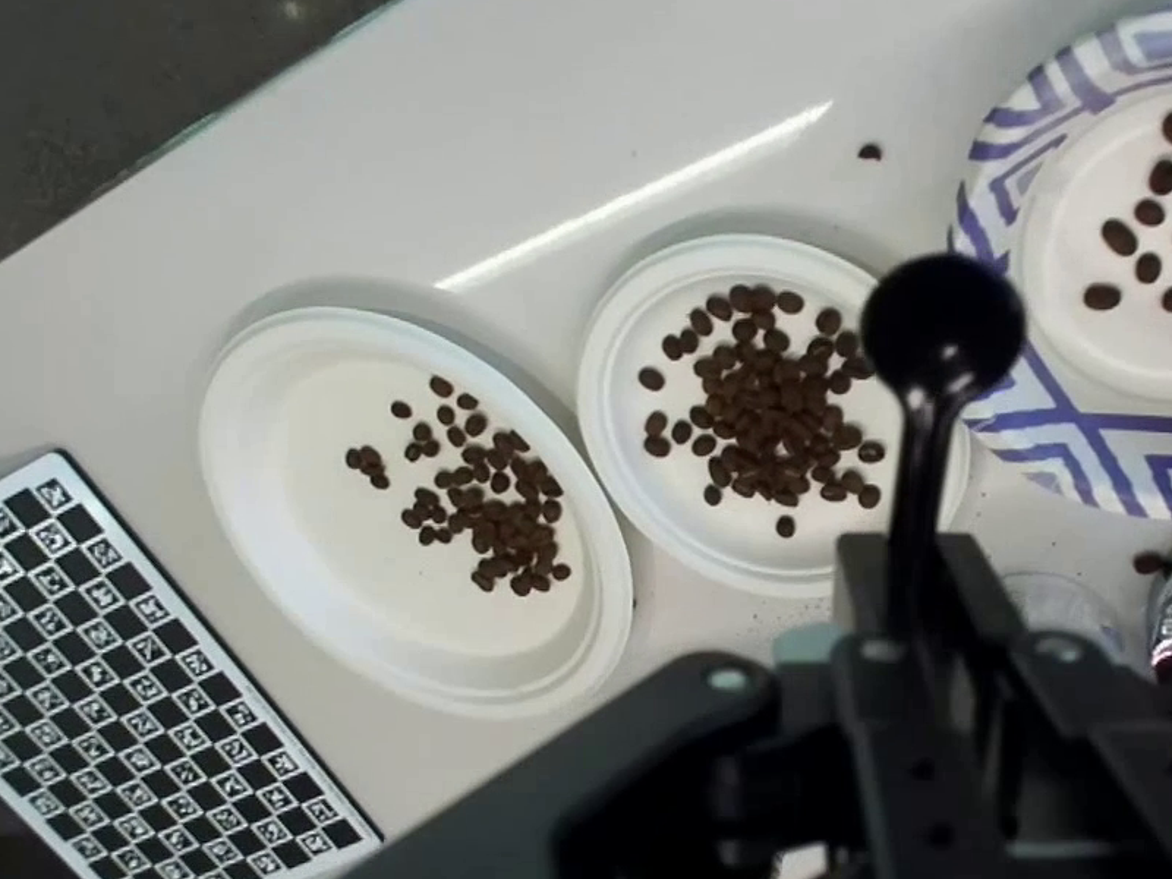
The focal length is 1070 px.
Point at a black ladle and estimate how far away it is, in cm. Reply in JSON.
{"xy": [944, 314], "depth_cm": 14.1}
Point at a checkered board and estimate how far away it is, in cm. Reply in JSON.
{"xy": [13, 611], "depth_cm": 60.6}
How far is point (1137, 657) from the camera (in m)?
0.403
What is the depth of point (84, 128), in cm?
148.9
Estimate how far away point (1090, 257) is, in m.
0.333
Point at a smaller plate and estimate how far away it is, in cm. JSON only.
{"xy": [378, 592], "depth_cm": 53.7}
